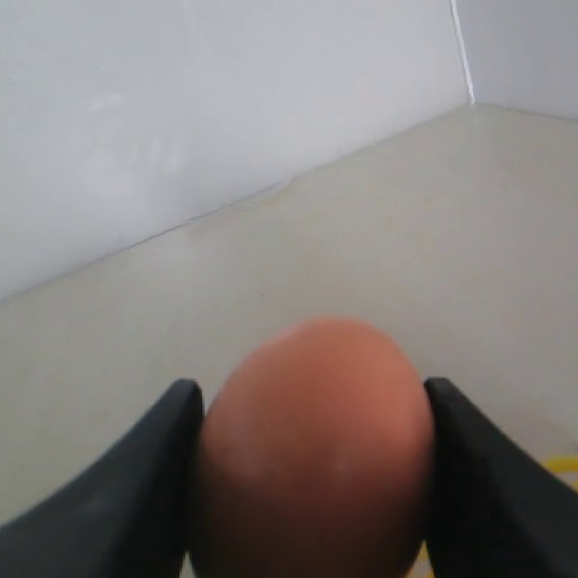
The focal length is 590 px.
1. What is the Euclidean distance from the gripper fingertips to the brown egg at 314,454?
1.2 inches, roughly.
